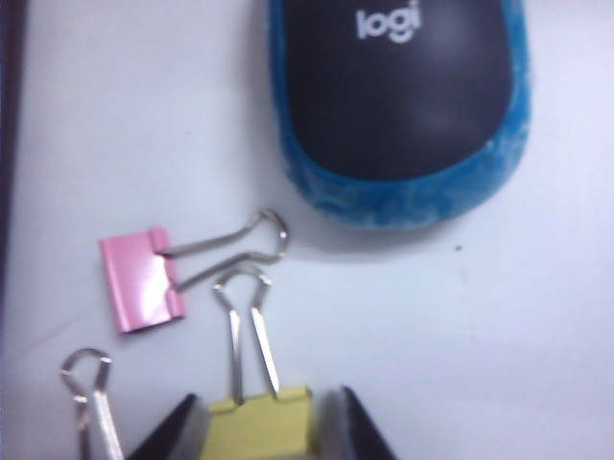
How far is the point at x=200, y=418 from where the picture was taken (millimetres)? 97 millimetres
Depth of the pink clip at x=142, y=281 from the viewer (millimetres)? 115 millimetres
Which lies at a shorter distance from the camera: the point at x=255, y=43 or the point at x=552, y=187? the point at x=552, y=187
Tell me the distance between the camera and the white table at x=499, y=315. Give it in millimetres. 102 millimetres
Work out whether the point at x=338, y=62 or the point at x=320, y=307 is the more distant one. the point at x=320, y=307
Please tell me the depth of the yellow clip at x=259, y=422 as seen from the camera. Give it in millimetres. 101 millimetres
